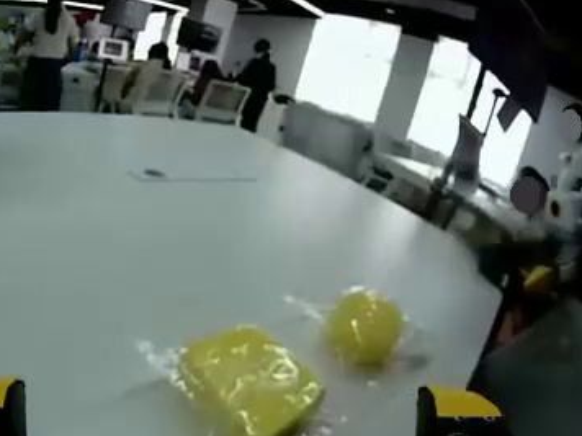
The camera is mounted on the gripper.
The camera sees the surface at (170, 5) at a depth of 5587 mm.
The image puts the surface at (40, 430) at a depth of 139 mm.
Between the surface at (221, 309) and the surface at (136, 5), the nearer to the camera turns out to be the surface at (221, 309).
In the depth comparison of the surface at (53, 102) and the surface at (368, 322), the closer one is the surface at (368, 322).
The surface at (188, 311) appears at a camera distance of 304 mm.
The distance from the surface at (221, 309) to the surface at (53, 102) is 2663 mm.
